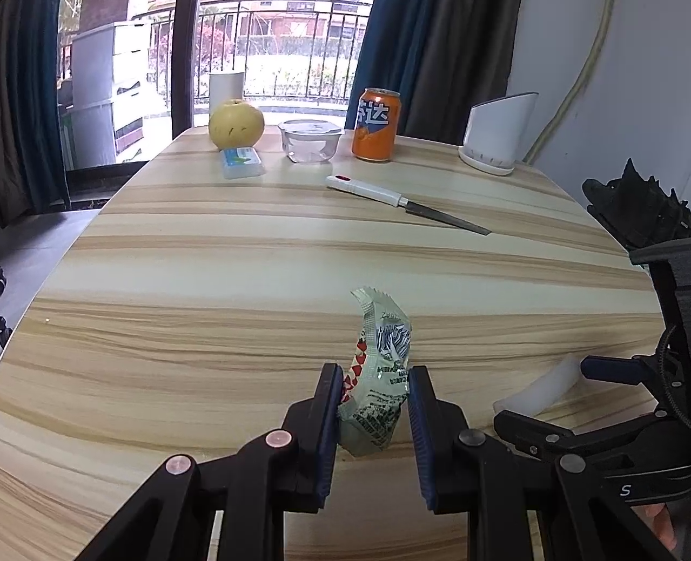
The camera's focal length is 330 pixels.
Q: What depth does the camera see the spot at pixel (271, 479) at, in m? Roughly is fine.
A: About 0.06 m from the camera.
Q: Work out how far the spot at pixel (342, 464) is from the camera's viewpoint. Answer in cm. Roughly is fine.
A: It's roughly 15 cm from the lens.
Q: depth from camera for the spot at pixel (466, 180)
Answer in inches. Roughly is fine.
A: The depth is 19 in.
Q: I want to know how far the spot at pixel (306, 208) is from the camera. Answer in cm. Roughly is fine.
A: The spot at pixel (306, 208) sits about 35 cm away.
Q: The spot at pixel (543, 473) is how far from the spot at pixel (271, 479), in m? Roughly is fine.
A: Best guess: 0.06 m.
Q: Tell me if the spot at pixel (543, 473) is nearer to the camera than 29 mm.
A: nope
